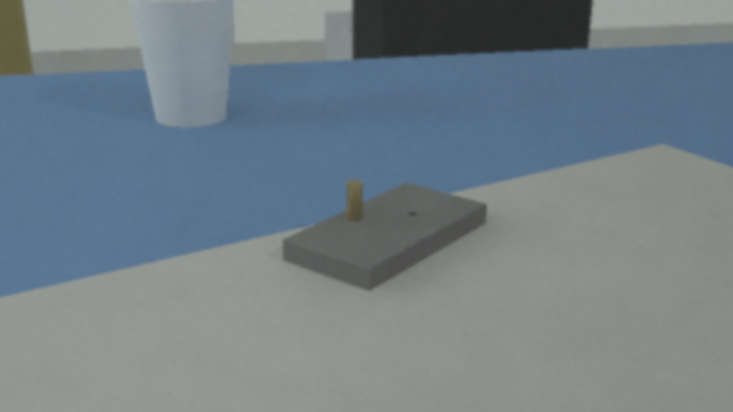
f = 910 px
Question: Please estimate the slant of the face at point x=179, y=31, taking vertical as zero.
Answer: 7°.

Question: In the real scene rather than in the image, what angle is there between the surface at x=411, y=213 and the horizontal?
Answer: 0°.

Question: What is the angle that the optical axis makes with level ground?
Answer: 22°.

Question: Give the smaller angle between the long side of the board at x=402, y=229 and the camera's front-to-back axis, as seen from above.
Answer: 38°.

